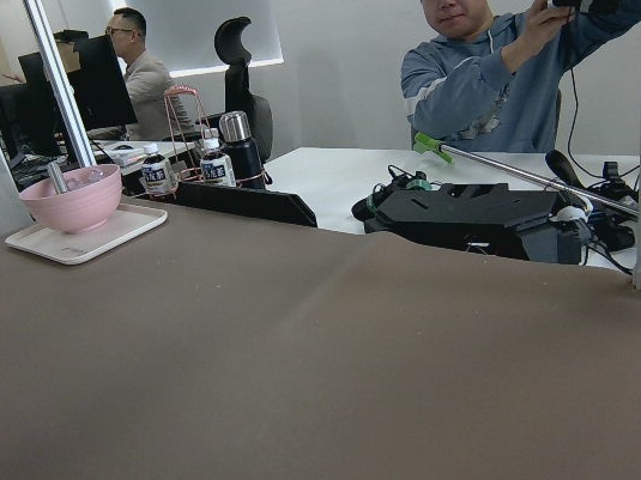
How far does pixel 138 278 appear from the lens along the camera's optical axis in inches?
32.91

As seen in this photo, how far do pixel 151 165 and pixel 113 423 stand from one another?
76.8cm

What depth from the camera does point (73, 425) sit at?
538 mm

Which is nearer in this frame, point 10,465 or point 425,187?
point 10,465

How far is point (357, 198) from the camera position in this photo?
1256mm

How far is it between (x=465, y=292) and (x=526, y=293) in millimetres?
64

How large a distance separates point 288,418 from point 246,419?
0.129 ft

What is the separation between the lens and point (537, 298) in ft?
1.948

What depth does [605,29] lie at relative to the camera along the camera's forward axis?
1.253 m

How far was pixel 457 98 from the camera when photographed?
1278mm

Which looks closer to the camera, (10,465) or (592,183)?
(10,465)

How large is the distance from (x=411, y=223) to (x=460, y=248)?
7.6cm

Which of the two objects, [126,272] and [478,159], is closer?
[126,272]

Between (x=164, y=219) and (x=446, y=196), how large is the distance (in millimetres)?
534

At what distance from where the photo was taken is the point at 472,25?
1.433 metres

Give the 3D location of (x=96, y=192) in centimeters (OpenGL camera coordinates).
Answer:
(-43.2, 9.2, -105.1)

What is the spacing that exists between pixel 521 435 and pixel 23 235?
41.49 inches

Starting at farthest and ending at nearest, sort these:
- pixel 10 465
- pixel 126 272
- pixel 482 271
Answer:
pixel 126 272 → pixel 482 271 → pixel 10 465

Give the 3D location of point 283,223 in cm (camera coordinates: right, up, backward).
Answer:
(-6.4, 2.9, -94.4)

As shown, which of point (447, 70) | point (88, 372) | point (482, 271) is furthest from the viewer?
point (447, 70)

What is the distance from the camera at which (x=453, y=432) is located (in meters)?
0.446

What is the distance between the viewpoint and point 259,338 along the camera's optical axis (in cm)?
62.2

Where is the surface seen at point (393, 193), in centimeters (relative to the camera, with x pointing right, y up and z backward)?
(11.9, 7.6, -90.6)
